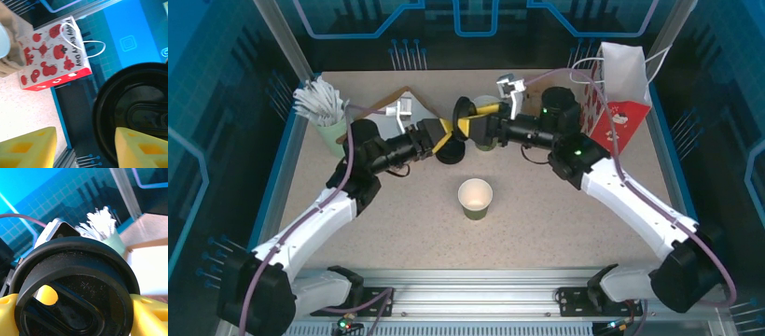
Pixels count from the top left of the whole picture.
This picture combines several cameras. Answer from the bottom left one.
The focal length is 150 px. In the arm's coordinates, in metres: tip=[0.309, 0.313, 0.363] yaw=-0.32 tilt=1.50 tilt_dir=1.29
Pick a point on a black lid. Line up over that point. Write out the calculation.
Black lid: at (75, 280)
Spot straight below the gripper: (74, 302)
Error right in the picture ≈ 0.010 m
Error up in the picture ≈ 0.000 m
Picture right, in the arm's axes = (cos(yaw), sin(yaw)) = (cos(-0.32), sin(-0.32)) = (0.949, -0.315)
Picture up, in the arm's axes = (-sin(yaw), cos(yaw)) = (0.315, 0.949)
Move = error right × picture right + error up × picture up = 0.010 × (0.949, -0.315) + 0.000 × (0.315, 0.949) = (0.009, -0.003) m
Target = tip + move = (0.309, 0.313) + (0.009, -0.003) = (0.318, 0.310) m
Length of the move = √(0.009² + (-0.003)²) = 0.009 m
Lined up to begin with (within 0.02 m)? 0.009 < 0.02, so yes
